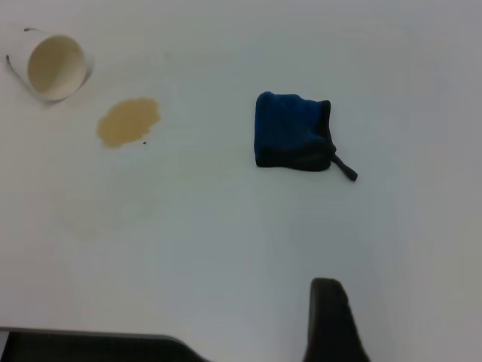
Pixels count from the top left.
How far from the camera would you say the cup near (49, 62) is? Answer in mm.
639 mm

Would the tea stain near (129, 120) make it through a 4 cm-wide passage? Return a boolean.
False

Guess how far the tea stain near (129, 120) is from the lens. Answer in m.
0.627 m

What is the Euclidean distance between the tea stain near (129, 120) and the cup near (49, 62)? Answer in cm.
14.0 cm

